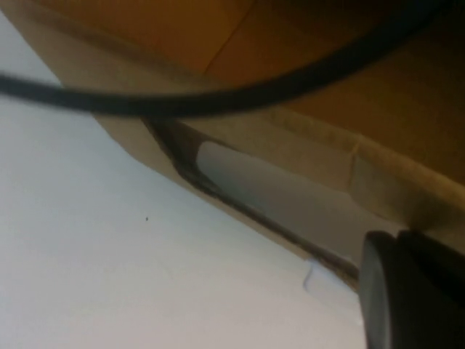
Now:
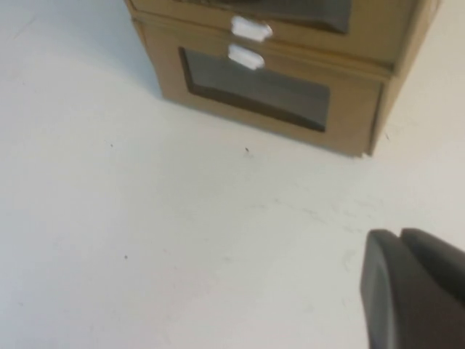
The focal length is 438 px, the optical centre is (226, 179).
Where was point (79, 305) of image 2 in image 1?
out of view
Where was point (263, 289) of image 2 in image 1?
out of view
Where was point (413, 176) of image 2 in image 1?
out of view
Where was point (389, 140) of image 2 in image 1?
out of view
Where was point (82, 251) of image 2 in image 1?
out of view
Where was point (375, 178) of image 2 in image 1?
out of view
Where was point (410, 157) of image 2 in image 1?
out of view
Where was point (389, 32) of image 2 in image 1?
out of view
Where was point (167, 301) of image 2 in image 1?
out of view
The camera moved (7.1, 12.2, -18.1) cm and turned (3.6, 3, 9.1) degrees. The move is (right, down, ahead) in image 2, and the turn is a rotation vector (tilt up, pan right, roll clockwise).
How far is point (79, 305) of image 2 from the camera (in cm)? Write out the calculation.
Same point in image 1: out of view, so can't triangulate
Estimated depth ≈ 49.8 cm
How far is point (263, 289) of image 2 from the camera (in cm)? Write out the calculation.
Same point in image 1: out of view, so can't triangulate
Estimated depth ≈ 46.3 cm
